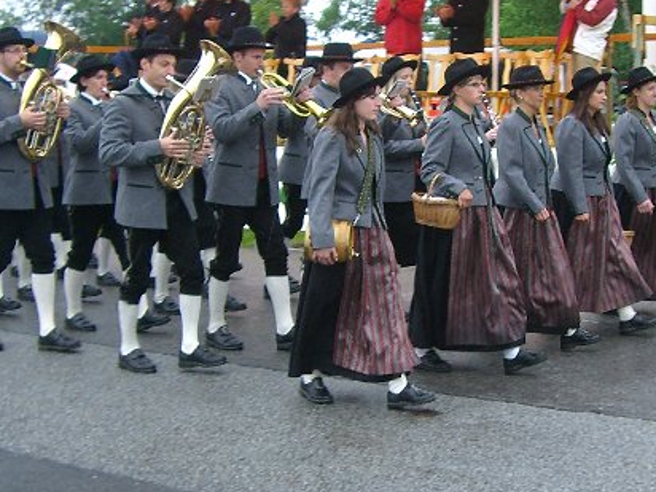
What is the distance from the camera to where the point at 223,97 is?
9983 mm

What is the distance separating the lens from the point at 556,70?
14.7 metres

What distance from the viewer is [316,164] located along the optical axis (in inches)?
318

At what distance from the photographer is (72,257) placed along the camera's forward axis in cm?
1072

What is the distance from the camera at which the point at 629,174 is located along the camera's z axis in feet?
33.9

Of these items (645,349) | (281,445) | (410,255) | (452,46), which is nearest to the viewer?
(281,445)

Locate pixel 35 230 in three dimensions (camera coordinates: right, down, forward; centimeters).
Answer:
(-205, -11, 1038)

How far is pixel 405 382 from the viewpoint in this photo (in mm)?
8127

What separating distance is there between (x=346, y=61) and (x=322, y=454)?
395 cm

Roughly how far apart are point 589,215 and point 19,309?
187 inches

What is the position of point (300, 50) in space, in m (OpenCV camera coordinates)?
(-0.33, -2.32, 17.33)

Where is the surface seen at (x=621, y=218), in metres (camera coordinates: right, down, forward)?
(2.23, -0.21, 11.00)

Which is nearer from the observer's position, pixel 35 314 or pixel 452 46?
pixel 35 314

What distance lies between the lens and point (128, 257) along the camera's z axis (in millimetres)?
10344

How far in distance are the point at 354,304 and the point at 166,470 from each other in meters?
1.56

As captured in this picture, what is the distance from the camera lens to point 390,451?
23.9ft

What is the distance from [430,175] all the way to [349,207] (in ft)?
3.32

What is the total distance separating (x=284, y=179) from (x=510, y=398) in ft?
13.0

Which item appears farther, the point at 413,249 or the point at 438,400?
the point at 413,249

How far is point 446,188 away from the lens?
885 cm

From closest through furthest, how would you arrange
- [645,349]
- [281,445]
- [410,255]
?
[281,445]
[645,349]
[410,255]

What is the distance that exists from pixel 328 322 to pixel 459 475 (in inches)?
65.5
